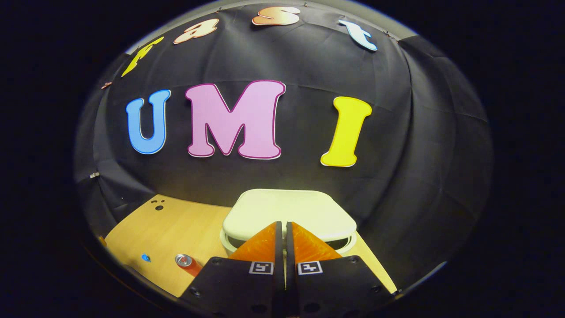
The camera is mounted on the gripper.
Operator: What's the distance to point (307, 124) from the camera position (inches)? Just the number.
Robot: 17.9
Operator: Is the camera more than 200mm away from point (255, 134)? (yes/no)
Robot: Yes.
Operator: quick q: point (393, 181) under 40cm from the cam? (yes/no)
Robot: No.
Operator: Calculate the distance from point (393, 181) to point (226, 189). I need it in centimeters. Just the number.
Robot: 81.5
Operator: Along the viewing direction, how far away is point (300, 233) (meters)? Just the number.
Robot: 0.115
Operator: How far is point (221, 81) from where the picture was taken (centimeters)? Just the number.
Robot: 36.8
